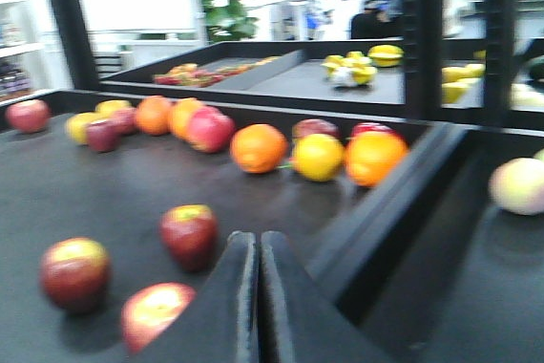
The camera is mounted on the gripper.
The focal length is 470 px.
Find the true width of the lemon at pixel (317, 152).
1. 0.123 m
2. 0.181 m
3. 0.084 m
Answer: 3.
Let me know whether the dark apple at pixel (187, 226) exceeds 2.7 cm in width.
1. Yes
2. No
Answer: 1.
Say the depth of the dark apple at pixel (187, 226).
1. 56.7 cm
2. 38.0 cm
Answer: 1.
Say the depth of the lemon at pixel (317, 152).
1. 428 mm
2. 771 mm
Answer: 2.
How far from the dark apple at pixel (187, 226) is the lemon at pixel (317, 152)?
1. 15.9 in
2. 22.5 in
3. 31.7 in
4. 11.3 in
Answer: 4.
